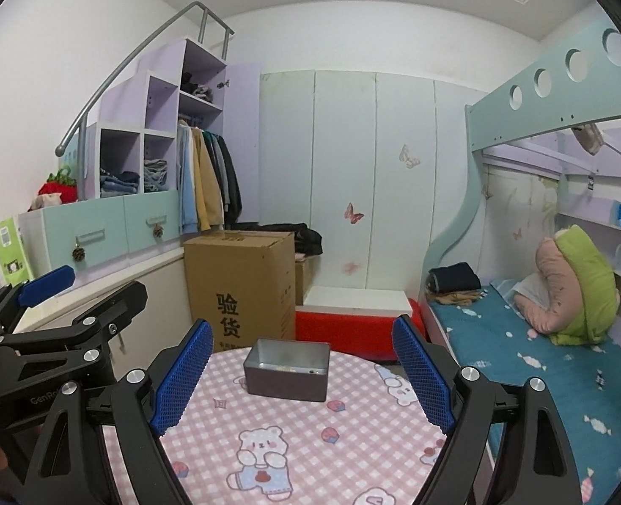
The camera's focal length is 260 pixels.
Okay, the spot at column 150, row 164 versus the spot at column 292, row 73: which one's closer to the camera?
spot at column 150, row 164

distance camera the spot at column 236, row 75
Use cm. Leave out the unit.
145

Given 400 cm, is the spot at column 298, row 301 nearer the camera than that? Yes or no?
Yes

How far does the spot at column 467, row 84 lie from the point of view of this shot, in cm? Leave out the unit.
129

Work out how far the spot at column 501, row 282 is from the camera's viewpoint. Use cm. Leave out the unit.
147

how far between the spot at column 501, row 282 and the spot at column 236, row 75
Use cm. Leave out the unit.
233

